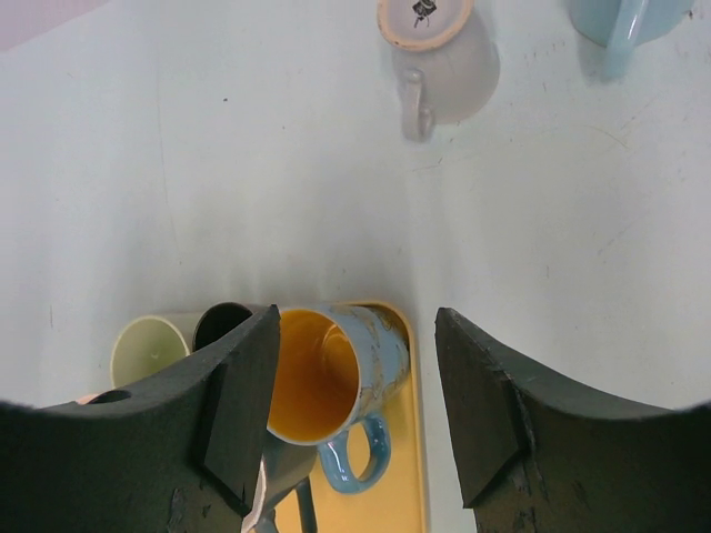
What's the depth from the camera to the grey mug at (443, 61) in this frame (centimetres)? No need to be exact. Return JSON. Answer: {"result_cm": 30}
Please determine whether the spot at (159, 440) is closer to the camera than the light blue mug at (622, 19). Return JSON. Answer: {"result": true}
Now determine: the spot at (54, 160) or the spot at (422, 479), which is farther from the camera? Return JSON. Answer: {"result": "spot at (54, 160)"}
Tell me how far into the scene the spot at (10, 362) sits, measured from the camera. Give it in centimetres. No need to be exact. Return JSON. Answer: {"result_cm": 54}
